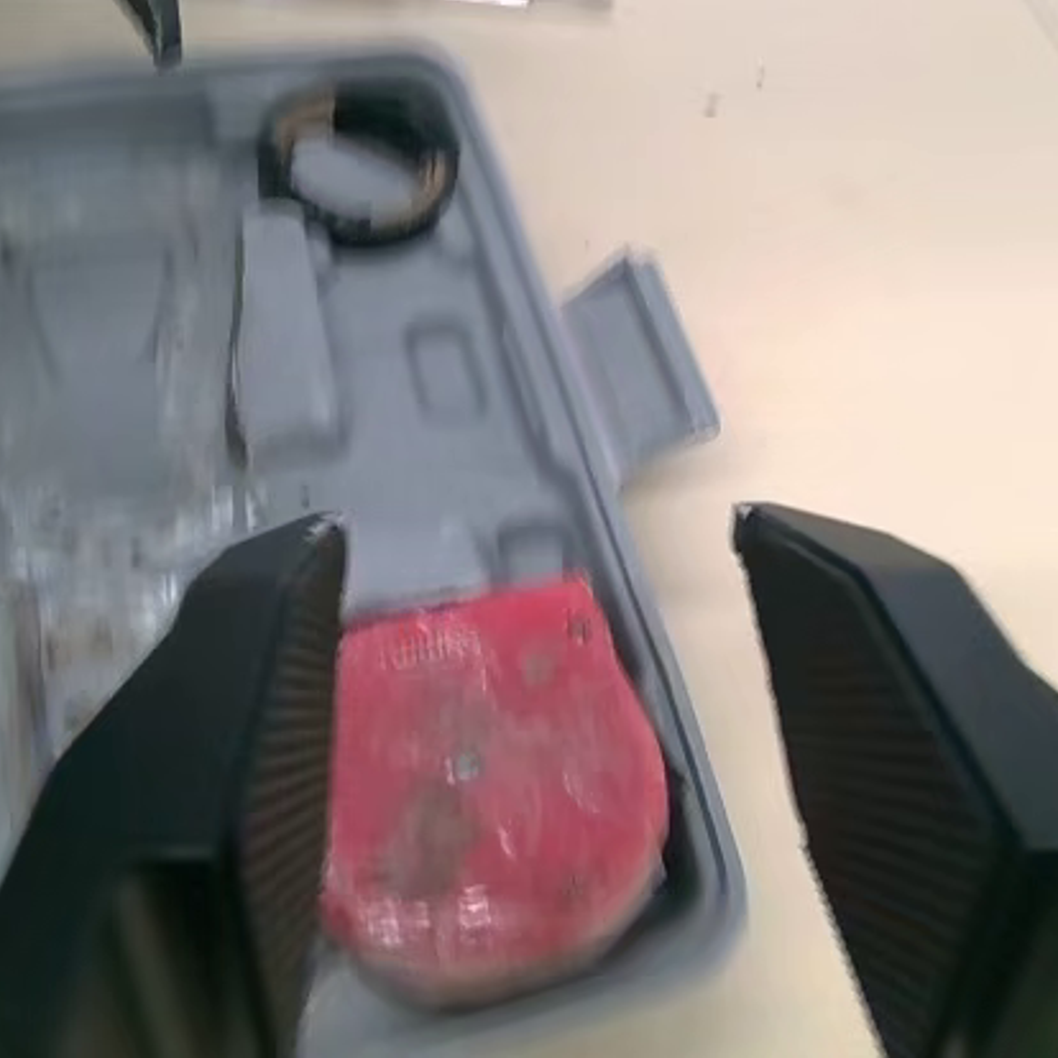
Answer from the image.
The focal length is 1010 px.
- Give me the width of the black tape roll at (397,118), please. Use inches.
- Best guess: 1.8 inches.
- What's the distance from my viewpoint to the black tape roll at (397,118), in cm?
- Roughly 23.2 centimeters.
